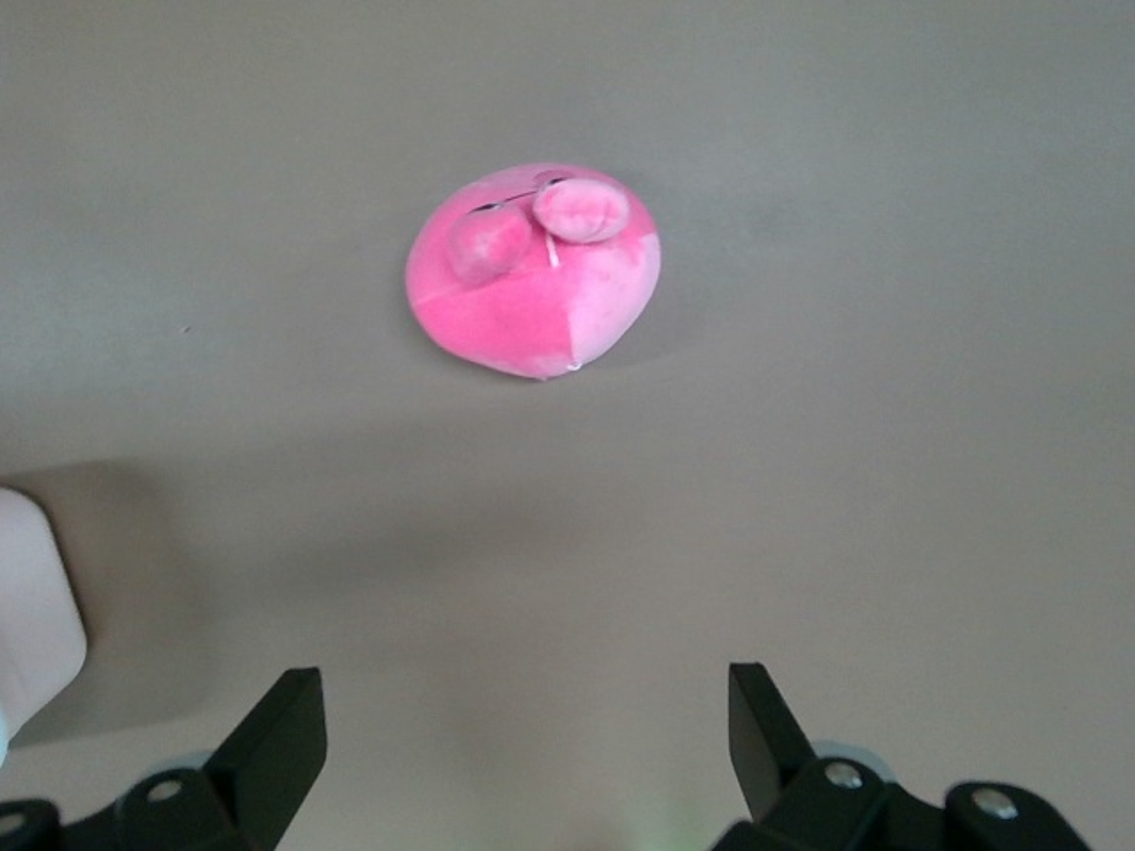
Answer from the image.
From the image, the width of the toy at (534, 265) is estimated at 17 centimeters.
